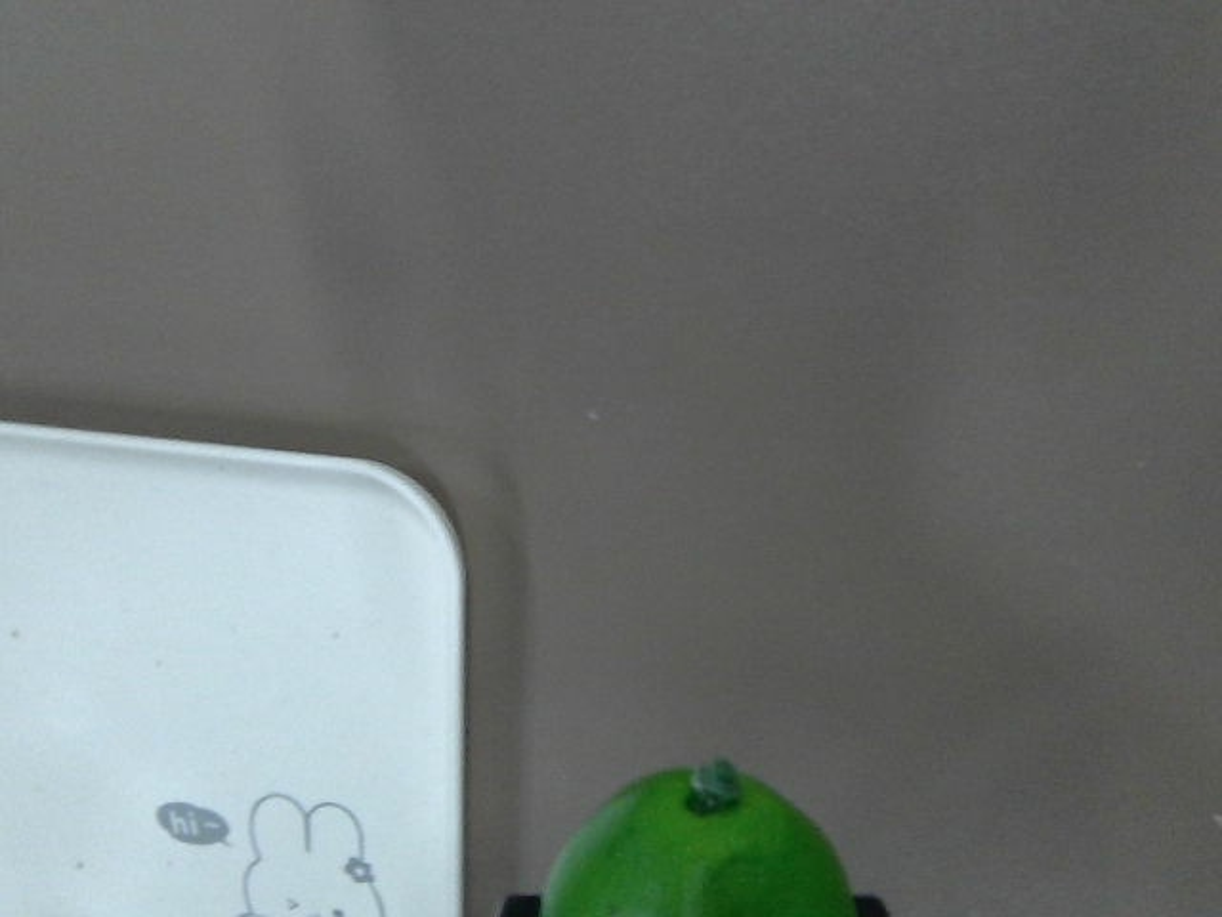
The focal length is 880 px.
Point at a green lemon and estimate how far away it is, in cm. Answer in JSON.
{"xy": [701, 841], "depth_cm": 12.5}
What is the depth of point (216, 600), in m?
0.28
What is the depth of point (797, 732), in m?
0.25
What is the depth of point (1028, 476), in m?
0.23
